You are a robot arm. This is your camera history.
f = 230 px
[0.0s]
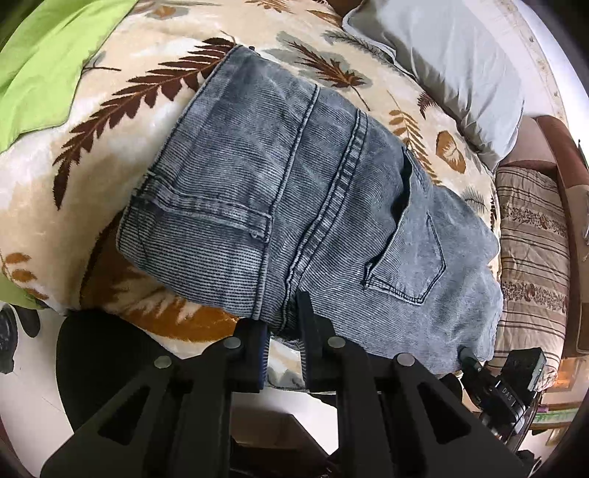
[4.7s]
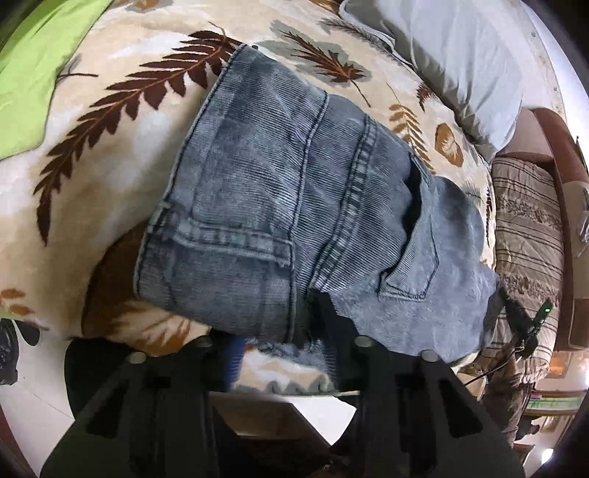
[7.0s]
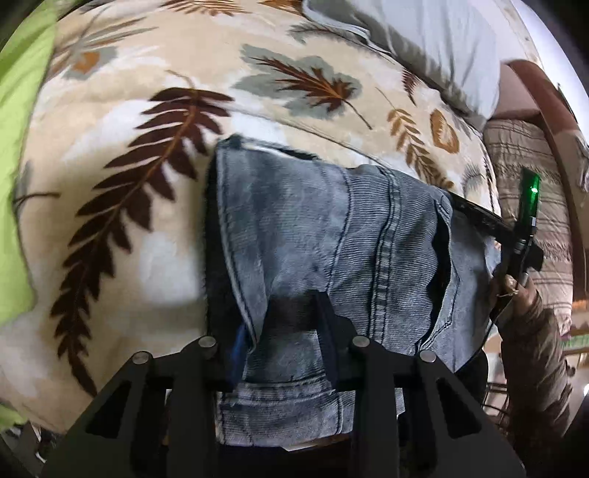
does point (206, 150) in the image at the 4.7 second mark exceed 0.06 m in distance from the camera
Yes
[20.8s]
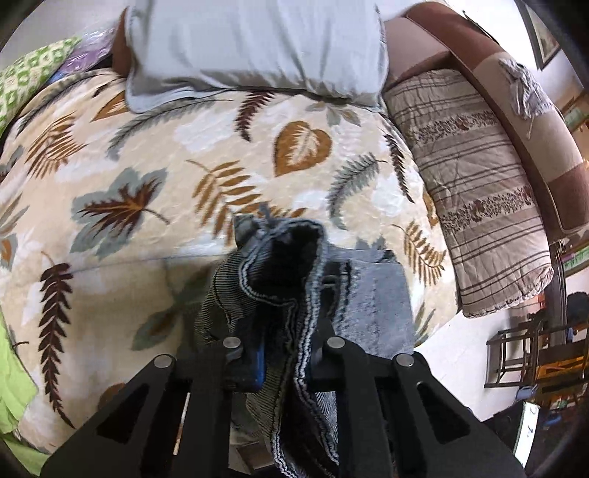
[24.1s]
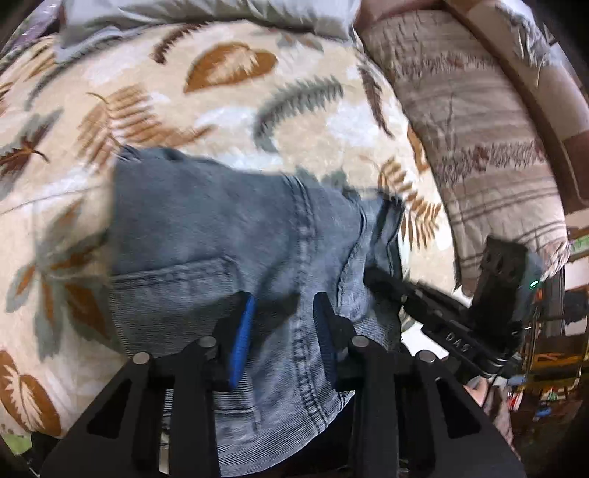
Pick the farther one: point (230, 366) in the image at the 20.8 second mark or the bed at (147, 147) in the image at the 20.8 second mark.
The bed at (147, 147) in the image at the 20.8 second mark
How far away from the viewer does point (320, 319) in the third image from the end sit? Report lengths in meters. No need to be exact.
0.09 m
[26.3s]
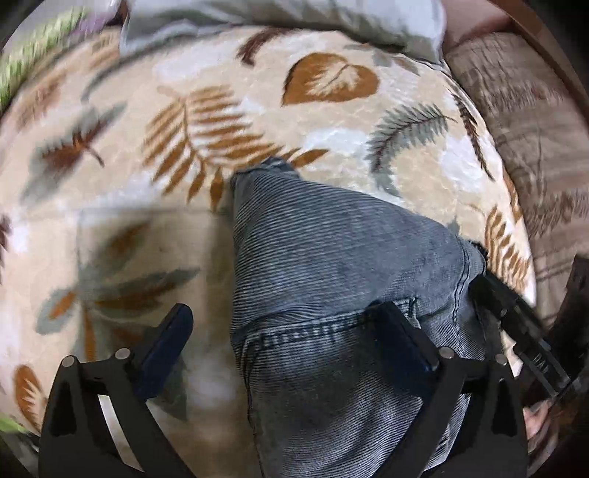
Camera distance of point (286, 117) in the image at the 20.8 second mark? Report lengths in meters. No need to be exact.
0.40 m
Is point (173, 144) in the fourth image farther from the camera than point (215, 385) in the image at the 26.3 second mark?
Yes
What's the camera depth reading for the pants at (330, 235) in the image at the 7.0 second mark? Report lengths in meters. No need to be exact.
0.11 m
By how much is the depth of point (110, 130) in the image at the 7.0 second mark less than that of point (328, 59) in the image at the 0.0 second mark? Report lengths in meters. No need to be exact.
0.13 m
